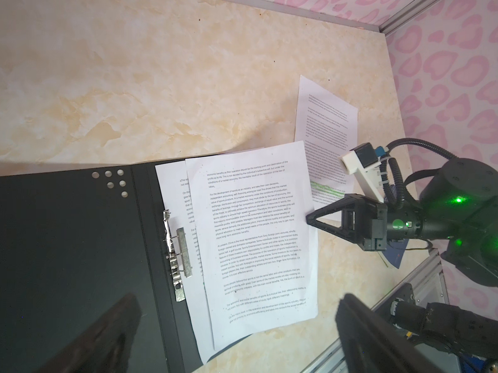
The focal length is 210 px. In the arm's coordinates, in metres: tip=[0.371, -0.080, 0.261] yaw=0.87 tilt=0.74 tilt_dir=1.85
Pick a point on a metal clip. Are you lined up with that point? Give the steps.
Metal clip: at (180, 296)
Where the gripper would land if lowered straight down: (159, 243)
Error right in the image ≈ 0.033 m
Error up in the image ≈ -0.074 m
Image right, in the arm's axes = (cos(yaw), sin(yaw)) = (cos(0.87), sin(0.87)) = (0.645, 0.764)
Image up, in the arm's axes = (-sin(yaw), cos(yaw)) = (-0.764, 0.645)
Move = error right * image right + error up * image up = 0.033 * (0.645, 0.764) + (-0.074) * (-0.764, 0.645) = (0.078, -0.023) m
New position = tip + move = (0.371, -0.080) + (0.078, -0.023) = (0.449, -0.103) m
Distance to move = sqrt(0.078^2 + (-0.023)^2) = 0.081 m
Lined up (within 0.02 m)? 0.081 >= 0.02, so no
